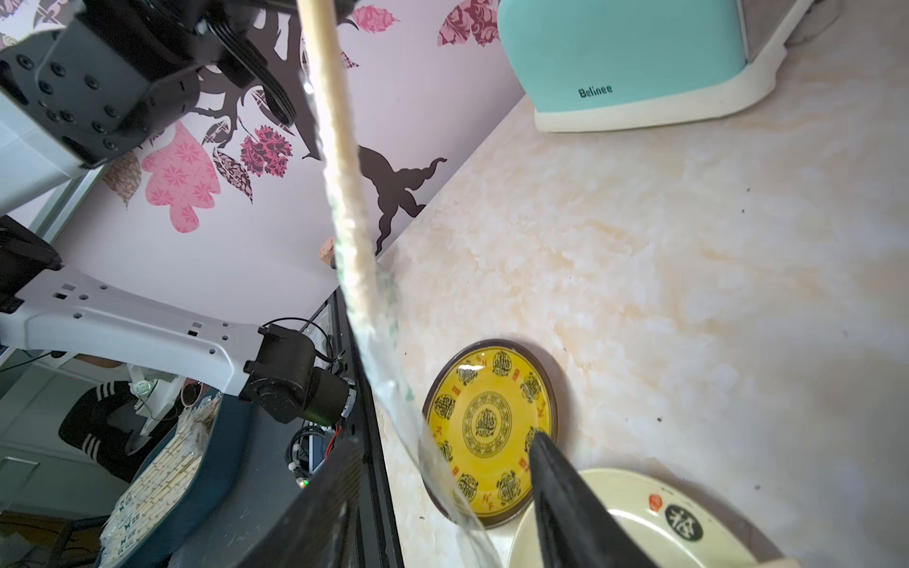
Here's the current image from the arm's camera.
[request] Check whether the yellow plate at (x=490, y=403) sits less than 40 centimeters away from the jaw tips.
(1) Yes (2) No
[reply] (1) Yes
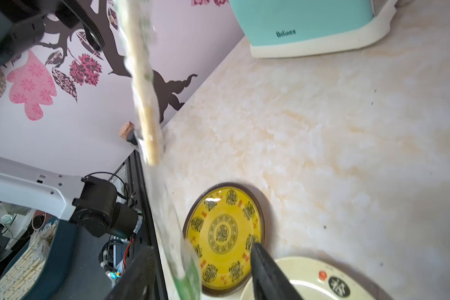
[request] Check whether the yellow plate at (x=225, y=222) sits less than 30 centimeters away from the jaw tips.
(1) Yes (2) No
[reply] (1) Yes
